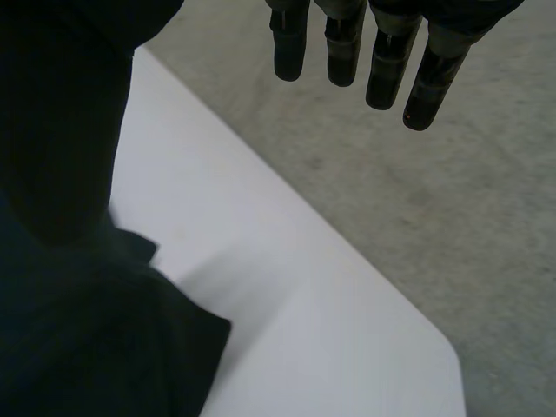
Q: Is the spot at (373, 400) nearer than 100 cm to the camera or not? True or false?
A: true
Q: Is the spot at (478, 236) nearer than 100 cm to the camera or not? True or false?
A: true
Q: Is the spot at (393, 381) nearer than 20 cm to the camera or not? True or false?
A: false
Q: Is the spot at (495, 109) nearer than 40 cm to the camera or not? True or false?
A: false
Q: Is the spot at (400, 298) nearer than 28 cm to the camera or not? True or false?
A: false
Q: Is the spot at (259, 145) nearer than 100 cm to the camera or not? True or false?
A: true
